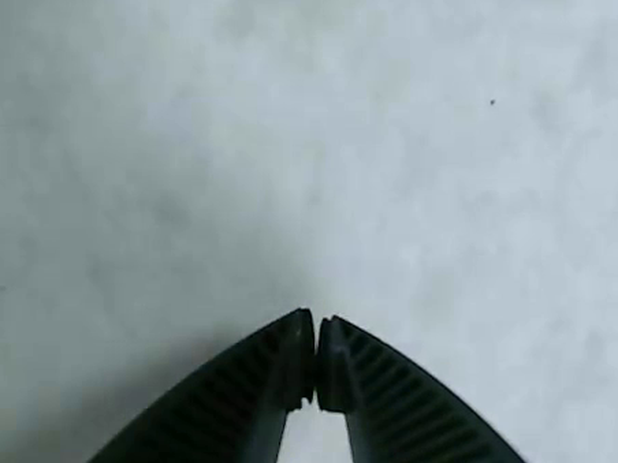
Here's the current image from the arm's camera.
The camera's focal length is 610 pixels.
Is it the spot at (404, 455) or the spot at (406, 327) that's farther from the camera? the spot at (406, 327)
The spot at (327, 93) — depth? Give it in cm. 13.6 centimetres
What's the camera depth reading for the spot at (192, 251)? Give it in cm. 13.1 centimetres
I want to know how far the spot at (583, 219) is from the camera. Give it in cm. 13.9 centimetres
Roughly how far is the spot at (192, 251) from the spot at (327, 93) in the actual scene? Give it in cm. 4.5 centimetres
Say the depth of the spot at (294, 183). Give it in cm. 13.4 centimetres
